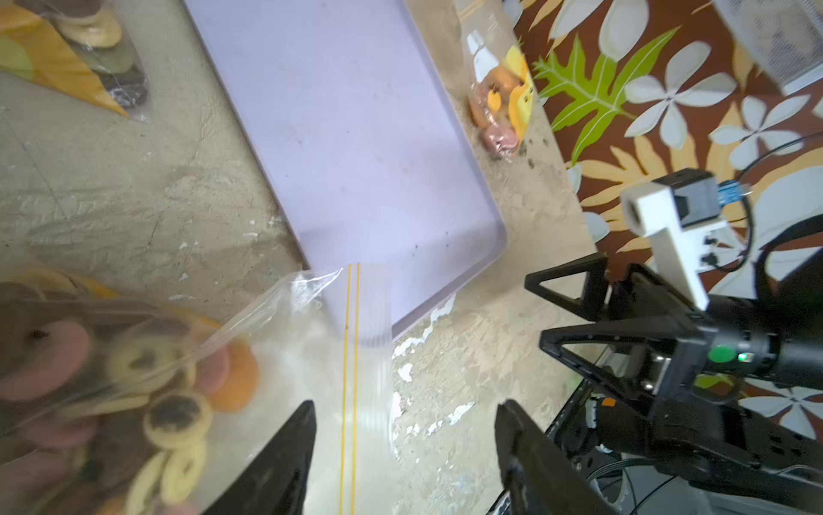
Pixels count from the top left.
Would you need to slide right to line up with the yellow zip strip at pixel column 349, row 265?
Nope.
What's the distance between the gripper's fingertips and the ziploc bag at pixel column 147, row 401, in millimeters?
148 mm.
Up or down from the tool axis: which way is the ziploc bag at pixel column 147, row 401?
Down.
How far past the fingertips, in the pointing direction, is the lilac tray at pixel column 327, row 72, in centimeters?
28.1 cm.
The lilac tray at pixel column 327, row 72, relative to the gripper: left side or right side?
Left.
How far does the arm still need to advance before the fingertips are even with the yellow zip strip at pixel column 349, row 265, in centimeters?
15.8 cm.
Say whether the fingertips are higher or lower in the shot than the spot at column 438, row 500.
Higher.
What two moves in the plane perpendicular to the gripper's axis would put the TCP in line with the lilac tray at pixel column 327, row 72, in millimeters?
Left: 84 mm, up: 111 mm.
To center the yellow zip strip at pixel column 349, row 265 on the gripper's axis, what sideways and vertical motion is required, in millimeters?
Left: 52 mm, down: 34 mm.
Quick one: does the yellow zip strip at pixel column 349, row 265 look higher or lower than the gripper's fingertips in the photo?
Higher.
